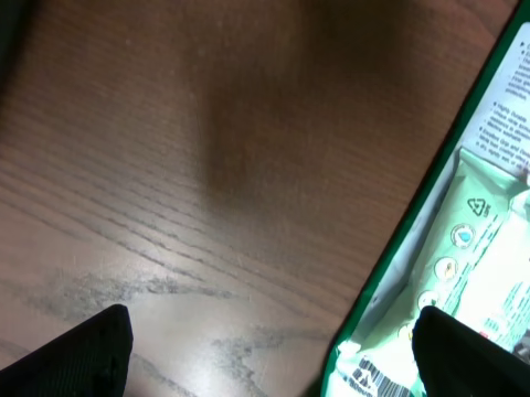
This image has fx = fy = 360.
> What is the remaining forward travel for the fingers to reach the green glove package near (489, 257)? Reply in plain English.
The fingertips would draw even with the green glove package near (489, 257) after a forward move of 3.2 inches.
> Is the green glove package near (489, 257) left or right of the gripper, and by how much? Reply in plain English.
To line the gripper up with the green glove package near (489, 257), it needs to move 4.5 inches to the right.
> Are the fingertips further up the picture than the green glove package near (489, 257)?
No.
